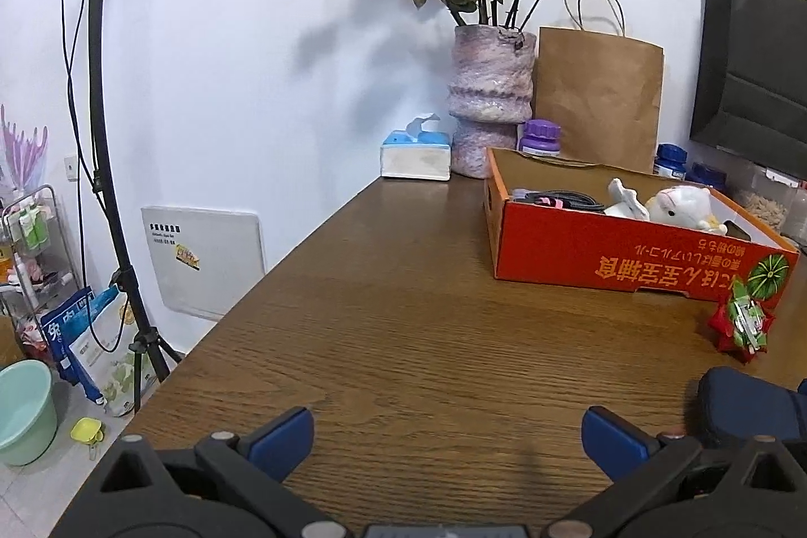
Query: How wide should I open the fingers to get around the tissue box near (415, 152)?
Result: About 0.101m
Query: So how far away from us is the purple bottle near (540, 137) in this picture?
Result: About 0.570m
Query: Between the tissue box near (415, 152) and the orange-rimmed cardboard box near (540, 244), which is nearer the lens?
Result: The orange-rimmed cardboard box
